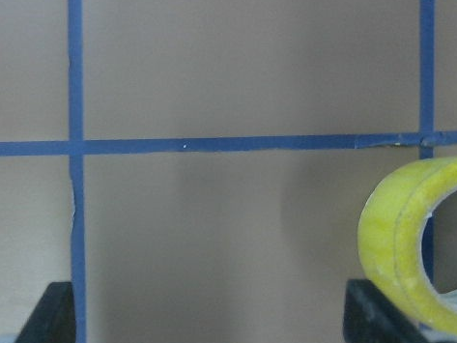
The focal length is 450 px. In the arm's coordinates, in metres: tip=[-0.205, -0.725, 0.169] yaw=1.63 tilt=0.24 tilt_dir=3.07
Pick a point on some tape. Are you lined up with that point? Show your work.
Tape: at (405, 199)
Spot straight below the gripper: (191, 247)
Offset right in the picture ≈ 0.128 m
Offset up in the picture ≈ 0.031 m
Picture right, in the arm's axes = (cos(yaw), sin(yaw)) = (cos(1.63), sin(1.63)) = (-0.059, 0.998)
Picture up, in the arm's axes = (-sin(yaw), cos(yaw)) = (-0.998, -0.059)
Move = offset right × picture right + offset up × picture up = 0.128 × (-0.059, 0.998) + 0.031 × (-0.998, -0.059) = (-0.038, 0.126) m
New position = tip + move = (-0.205, -0.725) + (-0.038, 0.126) = (-0.243, -0.599) m
Length of the move = √((-0.038)² + 0.126²) = 0.132 m
Lined up (within 0.02 m)? 0.132 ≥ 0.02, so no
